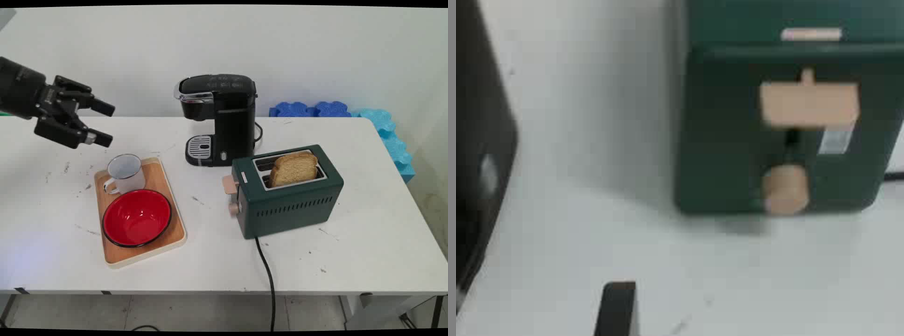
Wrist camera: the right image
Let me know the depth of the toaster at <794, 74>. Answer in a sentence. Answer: The distance from the camera to the toaster at <794, 74> is 44.8 centimetres.
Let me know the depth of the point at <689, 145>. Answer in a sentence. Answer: The distance from the camera to the point at <689, 145> is 49.6 centimetres.
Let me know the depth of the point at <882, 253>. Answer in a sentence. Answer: The distance from the camera to the point at <882, 253> is 55.2 centimetres.
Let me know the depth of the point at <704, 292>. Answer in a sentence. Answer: The distance from the camera to the point at <704, 292> is 53.2 centimetres.
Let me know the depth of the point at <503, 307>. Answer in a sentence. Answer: The distance from the camera to the point at <503, 307> is 52.3 centimetres.
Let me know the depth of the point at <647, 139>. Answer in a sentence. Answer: The distance from the camera to the point at <647, 139> is 60.1 centimetres.
